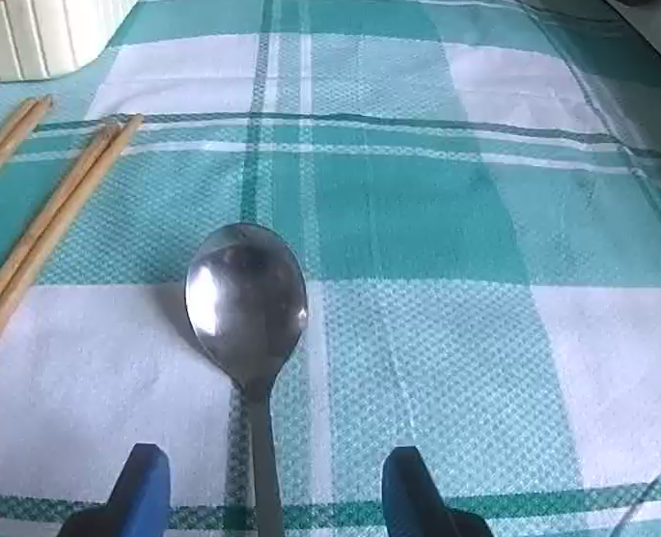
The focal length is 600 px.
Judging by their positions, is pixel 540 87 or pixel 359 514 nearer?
pixel 359 514

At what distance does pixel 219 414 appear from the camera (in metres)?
0.160

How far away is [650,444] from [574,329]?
48 millimetres

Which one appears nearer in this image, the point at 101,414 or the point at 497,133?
the point at 101,414

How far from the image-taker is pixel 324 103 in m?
0.268

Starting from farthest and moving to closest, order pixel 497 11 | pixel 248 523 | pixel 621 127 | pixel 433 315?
1. pixel 497 11
2. pixel 621 127
3. pixel 433 315
4. pixel 248 523

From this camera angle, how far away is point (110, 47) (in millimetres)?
298

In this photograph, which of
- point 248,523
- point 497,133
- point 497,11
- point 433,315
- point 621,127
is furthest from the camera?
point 497,11

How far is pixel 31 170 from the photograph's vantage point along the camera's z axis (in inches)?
8.79

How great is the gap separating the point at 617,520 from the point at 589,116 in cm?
21.3

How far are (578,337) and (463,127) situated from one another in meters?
0.118

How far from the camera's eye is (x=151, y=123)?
0.249 meters

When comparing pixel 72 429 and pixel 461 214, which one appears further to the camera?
pixel 461 214

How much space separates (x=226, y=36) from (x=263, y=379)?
0.715 ft

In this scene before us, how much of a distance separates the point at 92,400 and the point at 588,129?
257mm

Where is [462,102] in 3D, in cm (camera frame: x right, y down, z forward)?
(6.6, -8.1, 27.9)

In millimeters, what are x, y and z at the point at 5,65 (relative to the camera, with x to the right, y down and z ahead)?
(-166, -109, 263)

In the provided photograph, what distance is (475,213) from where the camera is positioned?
0.736ft

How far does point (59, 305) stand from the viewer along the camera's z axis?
17.9 cm

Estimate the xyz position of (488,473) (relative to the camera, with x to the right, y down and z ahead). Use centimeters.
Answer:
(4.5, 5.6, 15.3)

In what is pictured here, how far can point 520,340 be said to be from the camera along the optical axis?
18.6 cm

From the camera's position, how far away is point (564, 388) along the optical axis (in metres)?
0.174

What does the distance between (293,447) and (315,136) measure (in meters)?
0.141
